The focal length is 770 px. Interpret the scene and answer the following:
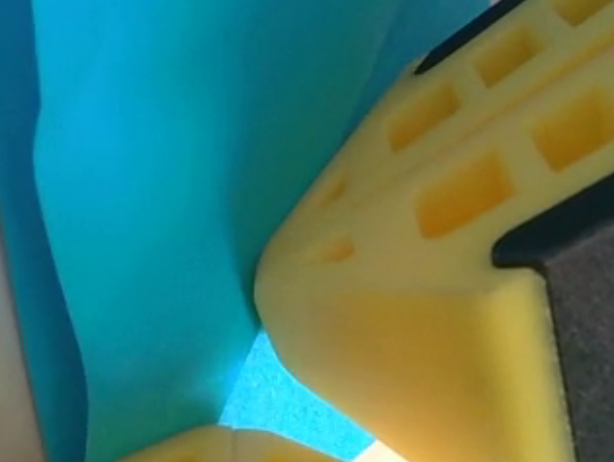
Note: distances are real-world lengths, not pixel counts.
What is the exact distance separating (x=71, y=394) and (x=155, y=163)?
1.00 inches

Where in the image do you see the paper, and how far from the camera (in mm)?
[202,4], 82 mm

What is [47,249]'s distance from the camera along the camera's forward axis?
7.2 centimetres

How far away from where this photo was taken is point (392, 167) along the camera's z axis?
8.9 centimetres

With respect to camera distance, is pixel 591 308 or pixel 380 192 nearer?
pixel 591 308

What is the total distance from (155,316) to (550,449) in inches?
1.61

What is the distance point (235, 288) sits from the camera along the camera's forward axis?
0.306ft

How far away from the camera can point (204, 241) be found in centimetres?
8.8

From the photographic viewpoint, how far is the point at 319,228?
8.9cm

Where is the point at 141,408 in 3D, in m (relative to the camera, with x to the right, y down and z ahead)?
(-0.018, 0.019, 0.084)

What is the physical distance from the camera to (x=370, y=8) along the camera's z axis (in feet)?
0.345

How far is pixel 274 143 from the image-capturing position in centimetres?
9.4

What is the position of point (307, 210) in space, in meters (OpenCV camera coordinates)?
(0.000, -0.003, 0.095)

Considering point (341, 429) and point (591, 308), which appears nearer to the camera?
point (591, 308)

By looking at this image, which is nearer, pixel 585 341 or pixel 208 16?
pixel 585 341

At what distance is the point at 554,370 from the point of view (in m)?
0.064

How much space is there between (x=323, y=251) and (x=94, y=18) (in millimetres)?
35
